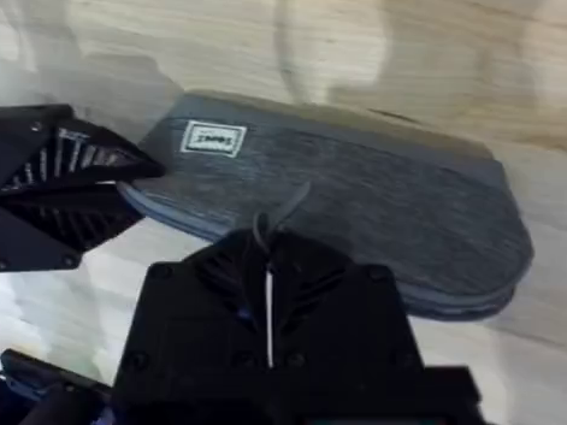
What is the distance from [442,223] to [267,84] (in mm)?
135

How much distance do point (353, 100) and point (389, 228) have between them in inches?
3.46

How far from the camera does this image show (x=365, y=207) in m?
0.23

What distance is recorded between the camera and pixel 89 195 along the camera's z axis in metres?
0.24

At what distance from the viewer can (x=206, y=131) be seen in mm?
257

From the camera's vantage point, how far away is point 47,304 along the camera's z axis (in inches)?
17.72

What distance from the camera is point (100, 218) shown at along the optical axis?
0.800ft

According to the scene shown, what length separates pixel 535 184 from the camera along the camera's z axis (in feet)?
0.87

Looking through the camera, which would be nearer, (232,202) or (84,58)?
(232,202)

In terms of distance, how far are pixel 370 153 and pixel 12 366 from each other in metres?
0.50

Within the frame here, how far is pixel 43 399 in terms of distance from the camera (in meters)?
0.48

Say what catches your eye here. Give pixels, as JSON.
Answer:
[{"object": "pull cord", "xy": [279, 213]}]

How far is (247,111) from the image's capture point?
265mm

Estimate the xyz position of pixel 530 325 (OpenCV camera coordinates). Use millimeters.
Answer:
(171, 79, 313)

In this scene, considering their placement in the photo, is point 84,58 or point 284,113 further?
point 84,58

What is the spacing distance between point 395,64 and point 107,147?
6.55 inches

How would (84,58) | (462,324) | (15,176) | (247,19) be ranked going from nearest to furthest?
(15,176)
(247,19)
(84,58)
(462,324)

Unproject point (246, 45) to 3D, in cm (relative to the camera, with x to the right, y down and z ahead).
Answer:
(-2.3, -10.2, 26.7)
